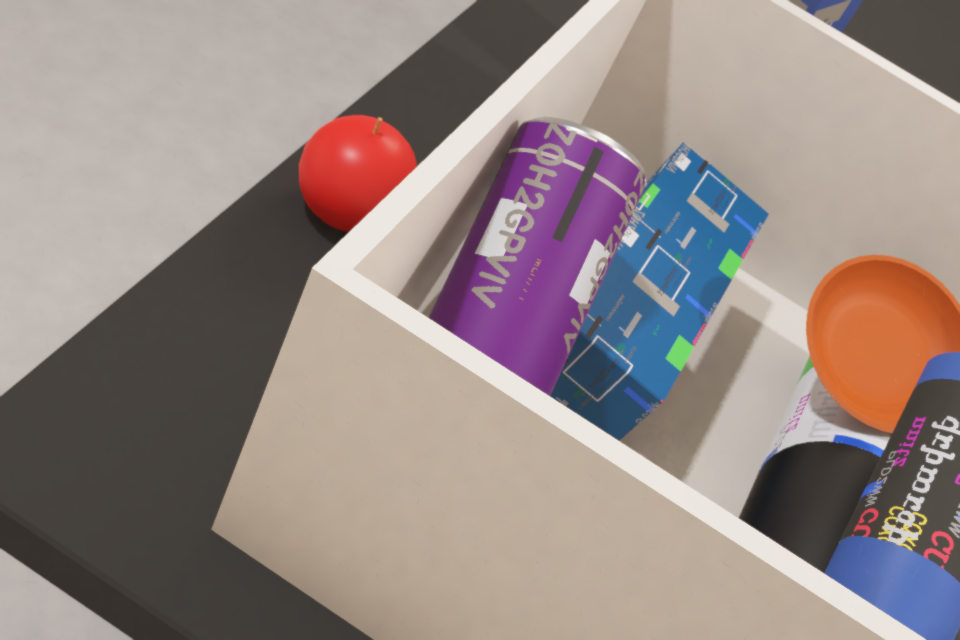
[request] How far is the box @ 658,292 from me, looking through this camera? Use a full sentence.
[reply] The box @ 658,292 is at a depth of 70 centimetres.
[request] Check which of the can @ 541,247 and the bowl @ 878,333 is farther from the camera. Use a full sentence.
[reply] Comparing the can @ 541,247 with the bowl @ 878,333, the object at greater depth is the bowl.
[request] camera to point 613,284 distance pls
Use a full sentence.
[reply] From the lens, point 613,284 is about 68 centimetres away.
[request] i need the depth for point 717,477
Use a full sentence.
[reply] From the viewpoint of this photo, point 717,477 is 73 centimetres away.
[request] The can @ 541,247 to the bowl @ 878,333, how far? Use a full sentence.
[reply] Measured point to point, the can @ 541,247 and the bowl @ 878,333 are 21 centimetres apart.
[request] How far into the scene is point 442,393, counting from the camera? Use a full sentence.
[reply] Seen from the camera, point 442,393 lies at a depth of 49 centimetres.
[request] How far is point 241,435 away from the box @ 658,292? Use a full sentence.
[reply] The distance of point 241,435 from the box @ 658,292 is about 23 centimetres.
